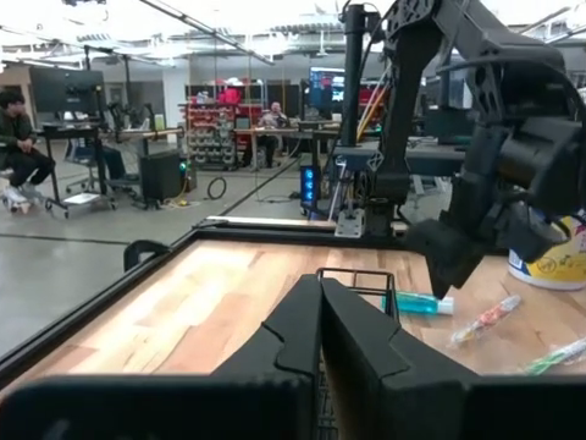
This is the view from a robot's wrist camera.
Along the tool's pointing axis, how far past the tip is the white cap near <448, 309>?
About 32.9 cm, forward only.
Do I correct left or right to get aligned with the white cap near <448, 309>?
Confirmed: right.
